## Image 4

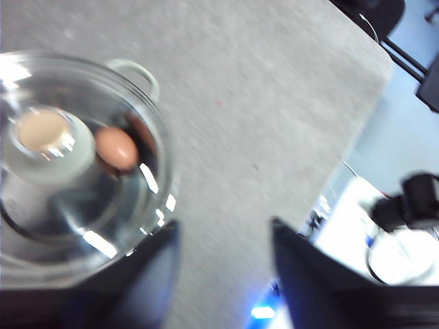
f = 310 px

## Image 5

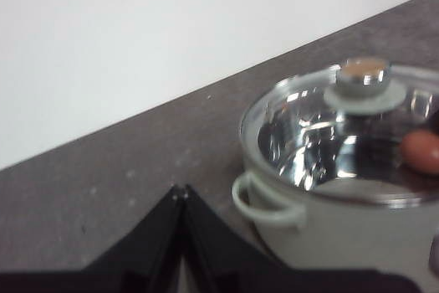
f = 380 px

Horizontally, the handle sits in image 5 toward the right.
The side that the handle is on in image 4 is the left.
